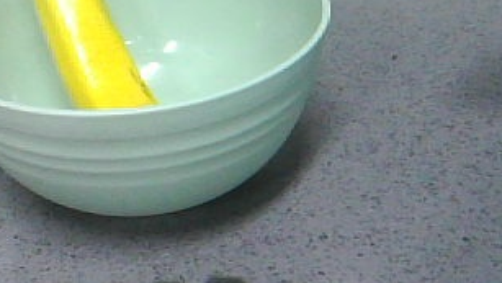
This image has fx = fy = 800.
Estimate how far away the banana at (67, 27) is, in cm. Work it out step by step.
Physical span ≈ 3.7 cm
Opposite edges: (46, 38), (107, 9)
Span in pixels = √((107 - 46)² + (38 - 9)²) = 68 px
Depth = focal length × physical span / span in pixels = 800 × 3.7 / 68 = 43.5 cm
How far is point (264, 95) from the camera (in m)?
0.35
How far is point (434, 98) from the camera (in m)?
0.50
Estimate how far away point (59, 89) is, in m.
0.48
